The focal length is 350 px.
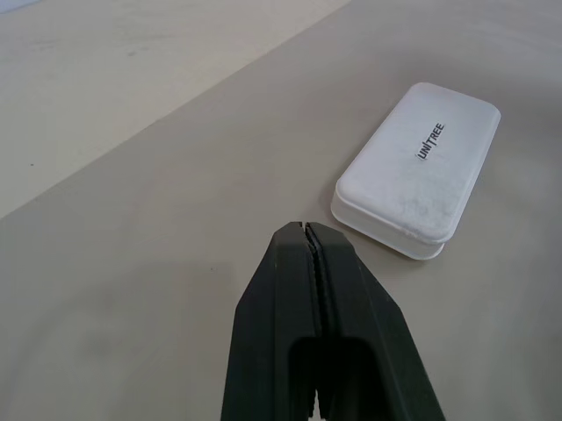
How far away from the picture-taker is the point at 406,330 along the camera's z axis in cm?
6.2

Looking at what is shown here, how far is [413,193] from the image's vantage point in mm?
188

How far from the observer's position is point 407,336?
0.06 meters

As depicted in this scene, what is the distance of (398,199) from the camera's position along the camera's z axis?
185mm

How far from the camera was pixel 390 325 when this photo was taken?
0.201ft

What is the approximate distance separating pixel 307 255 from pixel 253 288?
0.046ft

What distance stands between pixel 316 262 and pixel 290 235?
0.037 feet

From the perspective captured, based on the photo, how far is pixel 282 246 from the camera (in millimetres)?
76

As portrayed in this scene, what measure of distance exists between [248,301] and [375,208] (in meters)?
0.13

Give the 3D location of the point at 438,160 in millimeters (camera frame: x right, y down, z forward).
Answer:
(94, -30, 205)

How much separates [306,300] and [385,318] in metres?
0.01

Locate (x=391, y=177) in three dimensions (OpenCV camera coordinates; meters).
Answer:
(0.062, -0.019, 0.195)

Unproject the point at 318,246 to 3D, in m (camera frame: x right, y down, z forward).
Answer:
(0.008, 0.008, 0.076)

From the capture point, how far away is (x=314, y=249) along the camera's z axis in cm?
7.6

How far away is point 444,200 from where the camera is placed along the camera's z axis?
186 millimetres

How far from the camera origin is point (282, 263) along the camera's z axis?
71 millimetres
